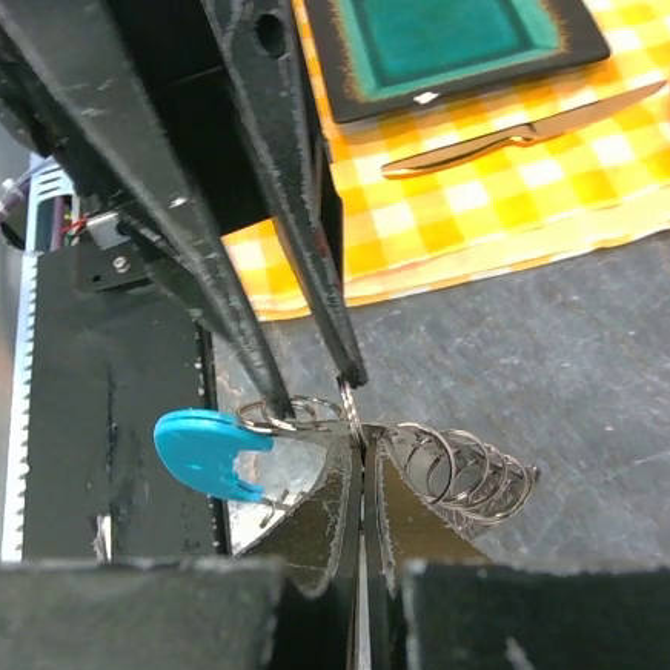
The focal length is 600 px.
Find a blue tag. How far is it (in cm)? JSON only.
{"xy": [200, 444], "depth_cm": 17.4}
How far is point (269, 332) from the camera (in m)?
0.387
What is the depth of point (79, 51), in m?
0.126
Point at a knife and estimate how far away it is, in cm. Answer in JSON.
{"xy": [546, 129], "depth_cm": 42.5}
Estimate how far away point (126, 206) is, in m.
0.140
